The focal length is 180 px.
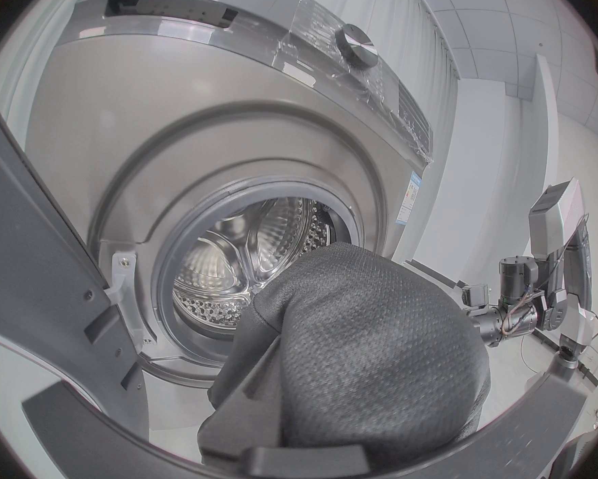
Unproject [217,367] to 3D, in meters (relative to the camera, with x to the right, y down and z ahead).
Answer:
(-0.137, 0.216, 0.241)

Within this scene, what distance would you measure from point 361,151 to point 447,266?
242.6cm

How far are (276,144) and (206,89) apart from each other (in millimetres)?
82

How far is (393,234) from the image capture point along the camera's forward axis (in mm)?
352

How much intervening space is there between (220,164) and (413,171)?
1.121ft

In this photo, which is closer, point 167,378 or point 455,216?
point 167,378

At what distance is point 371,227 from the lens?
305mm

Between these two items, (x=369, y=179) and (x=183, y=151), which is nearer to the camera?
(x=183, y=151)

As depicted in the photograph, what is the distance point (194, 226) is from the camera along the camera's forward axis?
14.9cm

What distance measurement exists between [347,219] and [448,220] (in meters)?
2.365

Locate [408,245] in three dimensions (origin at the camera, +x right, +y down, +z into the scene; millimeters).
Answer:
(1365, 80, 1983)

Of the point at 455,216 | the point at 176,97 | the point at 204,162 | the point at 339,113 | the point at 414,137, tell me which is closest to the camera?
the point at 176,97

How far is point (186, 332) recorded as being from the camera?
20.7 cm

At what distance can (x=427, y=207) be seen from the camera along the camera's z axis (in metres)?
1.855

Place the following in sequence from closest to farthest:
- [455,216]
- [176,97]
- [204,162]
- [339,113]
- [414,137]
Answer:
[176,97], [204,162], [339,113], [414,137], [455,216]

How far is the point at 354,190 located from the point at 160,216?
239 millimetres

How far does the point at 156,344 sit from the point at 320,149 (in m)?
0.321

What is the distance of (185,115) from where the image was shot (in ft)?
0.347

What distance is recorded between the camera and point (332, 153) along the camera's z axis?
0.654 ft

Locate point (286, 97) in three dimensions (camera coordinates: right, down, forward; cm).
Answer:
(-1.2, -13.2, 13.7)

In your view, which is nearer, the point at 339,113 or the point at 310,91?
the point at 310,91

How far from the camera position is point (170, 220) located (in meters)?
0.138

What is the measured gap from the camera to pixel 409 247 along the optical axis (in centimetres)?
201.5
